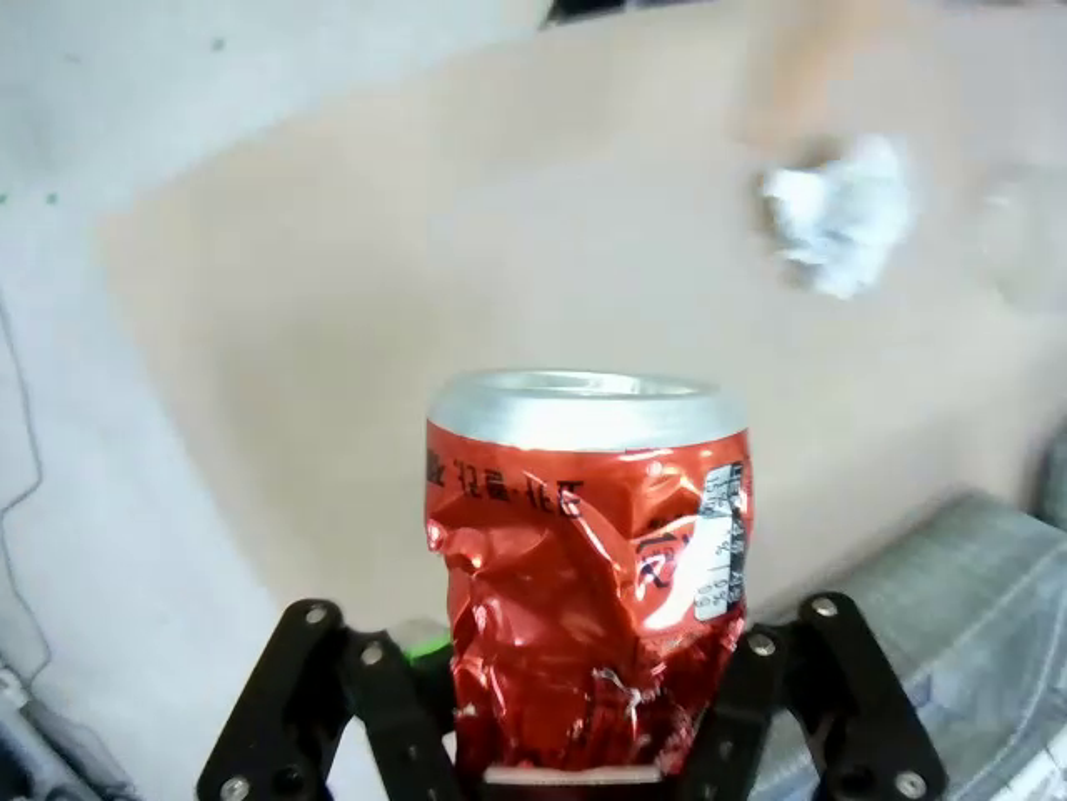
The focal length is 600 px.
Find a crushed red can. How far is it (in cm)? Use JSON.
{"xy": [591, 493], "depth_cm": 9.6}
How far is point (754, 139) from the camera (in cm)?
20.8
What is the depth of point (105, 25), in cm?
74.4
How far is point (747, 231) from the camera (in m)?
0.220
